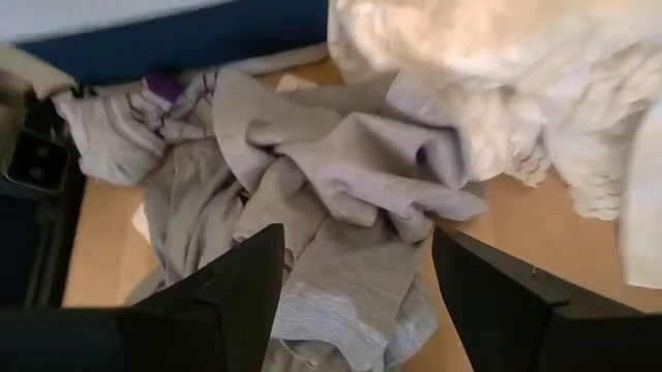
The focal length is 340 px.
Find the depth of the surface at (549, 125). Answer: 21.1 cm
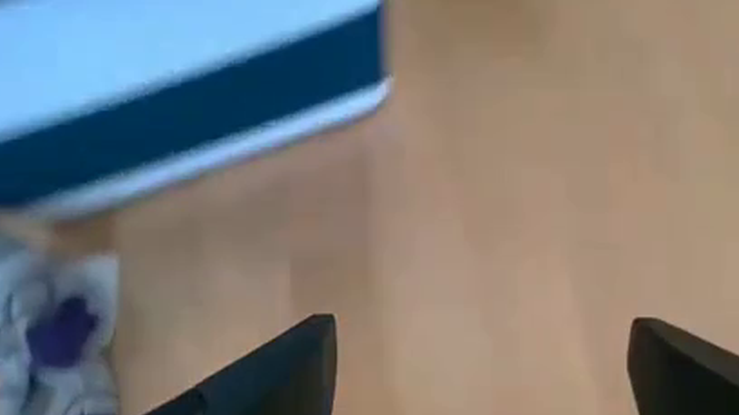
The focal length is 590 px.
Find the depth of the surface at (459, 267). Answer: 30.7 cm
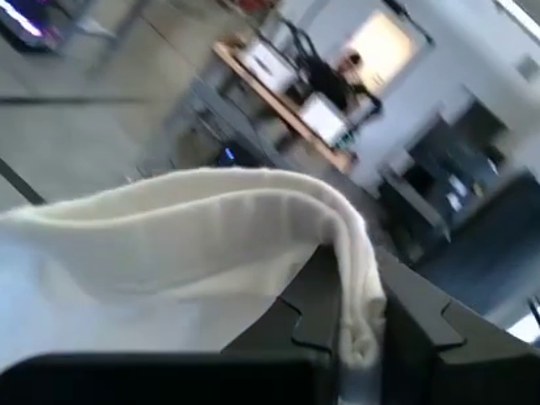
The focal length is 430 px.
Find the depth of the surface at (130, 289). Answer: 13.9 cm
